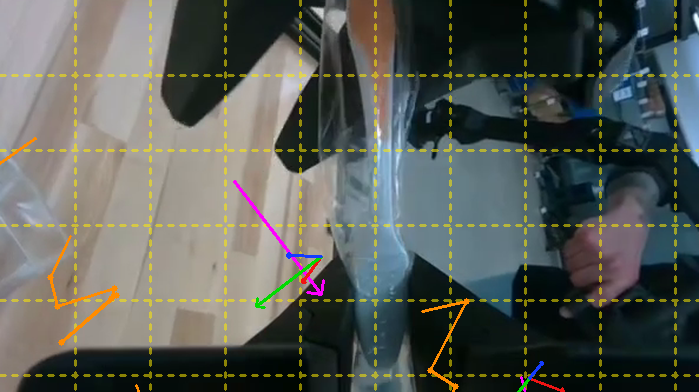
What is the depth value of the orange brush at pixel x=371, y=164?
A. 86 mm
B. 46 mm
A. 86 mm
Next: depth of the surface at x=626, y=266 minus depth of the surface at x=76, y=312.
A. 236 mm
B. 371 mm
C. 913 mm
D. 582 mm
A. 236 mm
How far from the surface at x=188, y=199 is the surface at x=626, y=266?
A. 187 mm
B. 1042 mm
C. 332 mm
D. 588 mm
D. 588 mm
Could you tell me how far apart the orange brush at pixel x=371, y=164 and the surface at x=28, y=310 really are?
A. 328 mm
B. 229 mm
A. 328 mm
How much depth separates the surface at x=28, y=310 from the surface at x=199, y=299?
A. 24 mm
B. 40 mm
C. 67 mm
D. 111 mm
D. 111 mm
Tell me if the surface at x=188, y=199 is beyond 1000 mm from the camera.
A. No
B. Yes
A. No
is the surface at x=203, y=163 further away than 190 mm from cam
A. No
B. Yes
B. Yes
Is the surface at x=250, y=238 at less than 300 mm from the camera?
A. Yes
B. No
B. No
